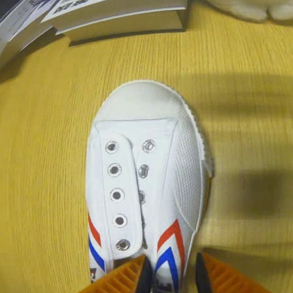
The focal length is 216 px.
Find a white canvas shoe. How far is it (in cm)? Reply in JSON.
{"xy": [142, 189], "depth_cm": 13.2}
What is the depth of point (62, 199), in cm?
19.5
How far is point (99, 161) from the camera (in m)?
0.138
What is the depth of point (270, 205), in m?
0.153
